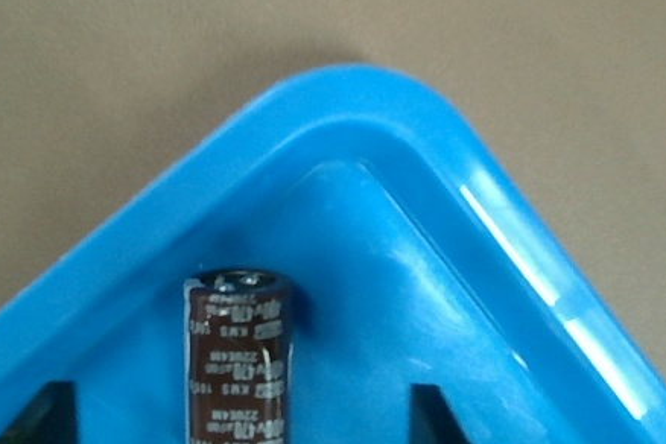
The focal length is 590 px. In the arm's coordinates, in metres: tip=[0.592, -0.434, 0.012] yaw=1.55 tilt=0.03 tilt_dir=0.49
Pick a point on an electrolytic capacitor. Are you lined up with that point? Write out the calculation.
Electrolytic capacitor: at (241, 394)
Spot straight below the gripper: (243, 417)
Gap right in the picture ≈ 0.000 m
Gap up in the picture ≈ 0.011 m
Picture right, in the arm's axes = (cos(yaw), sin(yaw)) = (cos(1.55), sin(1.55)) = (0.021, 1.000)
Picture up, in the arm's axes = (-sin(yaw), cos(yaw)) = (-1.000, 0.021)
Move = gap right × picture right + gap up × picture up = 0.000 × (0.021, 1.000) + 0.011 × (-1.000, 0.021) = (-0.011, 0.000) m
New position = tip + move = (0.592, -0.434) + (-0.011, 0.000) = (0.581, -0.434) m
Distance to move = √((-0.011)² + 0.000²) = 0.011 m
Lined up (within 0.02 m)? 0.011 < 0.02, so yes
